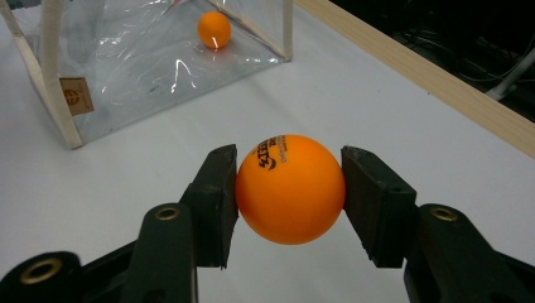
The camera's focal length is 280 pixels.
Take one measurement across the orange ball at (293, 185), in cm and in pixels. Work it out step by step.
Physical size ≈ 3.5 cm
Edges: (251, 227), (328, 151)
Size in pixels = √((328 - 251)² + (227 - 151)²) = 108 px
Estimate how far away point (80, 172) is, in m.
0.222
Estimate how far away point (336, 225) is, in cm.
21.1
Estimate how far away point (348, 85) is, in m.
0.317
